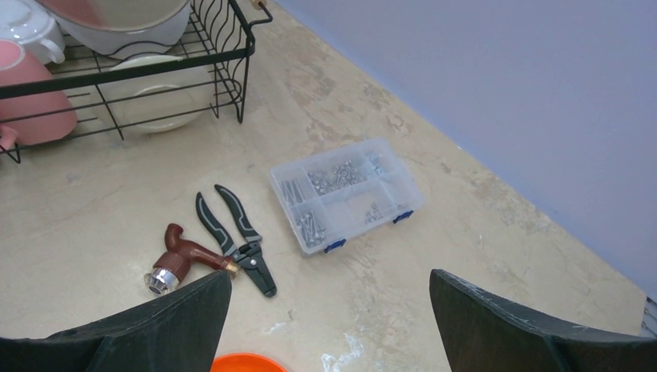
**Would it be wrong to say the gripper is to the left of the pliers at (247, 255) in the wrist camera image?**
yes

**Should someone who says the pliers at (247, 255) appears left of the gripper in the wrist camera view be corrected?**
no

